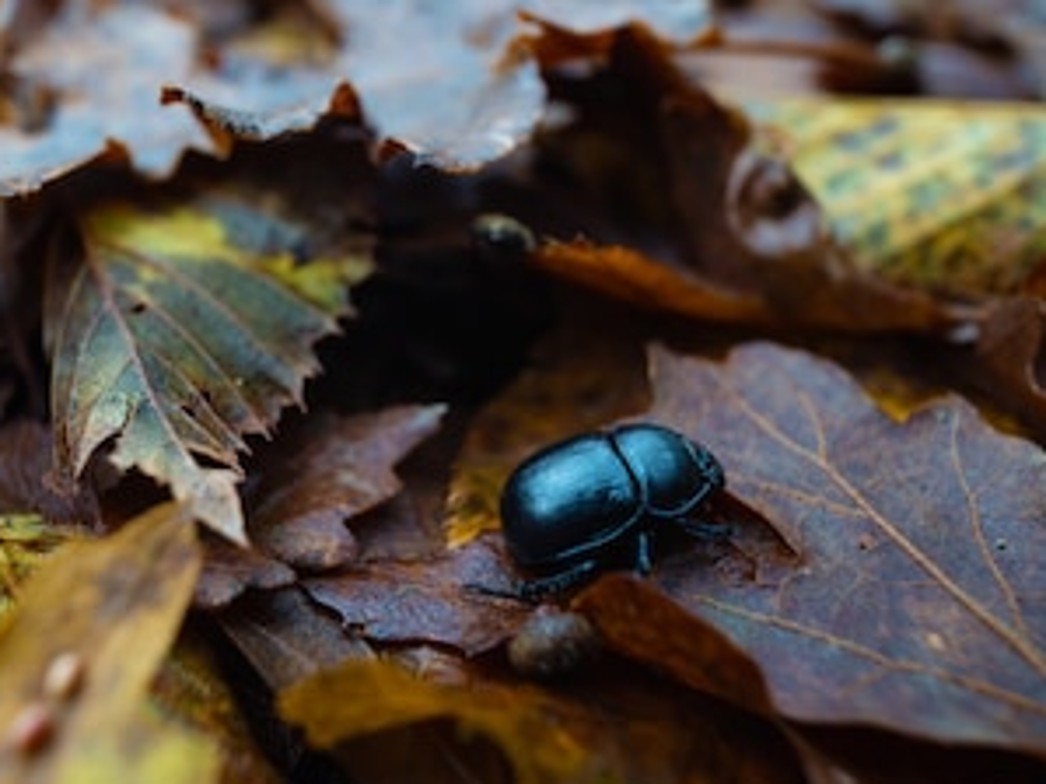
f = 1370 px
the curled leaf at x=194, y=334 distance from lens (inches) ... 4.3
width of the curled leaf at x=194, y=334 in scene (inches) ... 1.1
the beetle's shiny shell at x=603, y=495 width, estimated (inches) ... 0.4
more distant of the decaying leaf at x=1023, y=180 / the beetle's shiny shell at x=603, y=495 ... decaying leaf
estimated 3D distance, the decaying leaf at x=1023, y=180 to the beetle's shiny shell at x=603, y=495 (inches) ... 2.2
